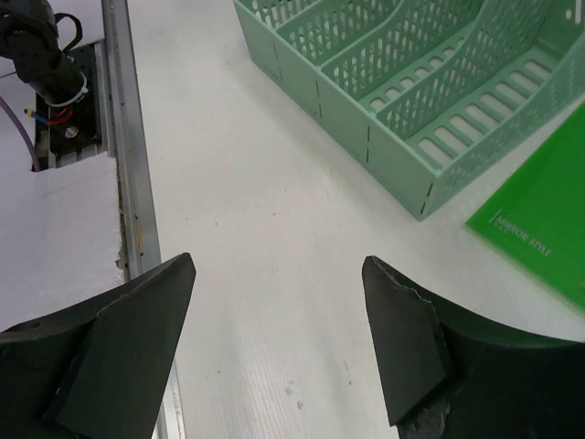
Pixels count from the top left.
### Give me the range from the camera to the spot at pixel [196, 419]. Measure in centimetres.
approx. 32.3cm

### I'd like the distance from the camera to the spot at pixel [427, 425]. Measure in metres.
approx. 0.082m

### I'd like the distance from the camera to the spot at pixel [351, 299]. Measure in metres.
approx. 0.344m

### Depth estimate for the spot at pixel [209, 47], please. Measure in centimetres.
approx. 52.5cm

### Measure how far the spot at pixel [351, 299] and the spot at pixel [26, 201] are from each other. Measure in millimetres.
approx. 432mm

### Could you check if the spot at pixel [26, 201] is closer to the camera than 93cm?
yes

